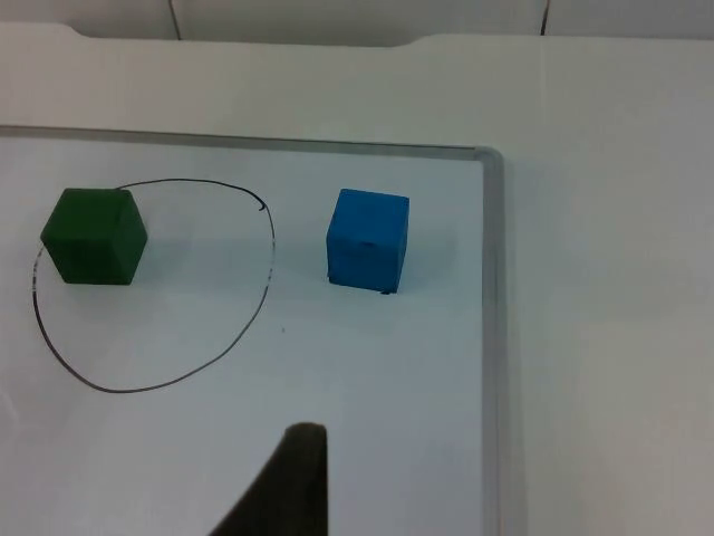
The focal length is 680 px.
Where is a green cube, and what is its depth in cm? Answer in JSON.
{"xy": [95, 237], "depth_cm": 45.4}
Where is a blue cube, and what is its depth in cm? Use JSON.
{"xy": [368, 239], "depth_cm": 44.6}
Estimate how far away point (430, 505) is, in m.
0.377
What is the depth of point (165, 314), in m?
0.474
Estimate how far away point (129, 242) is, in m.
0.486
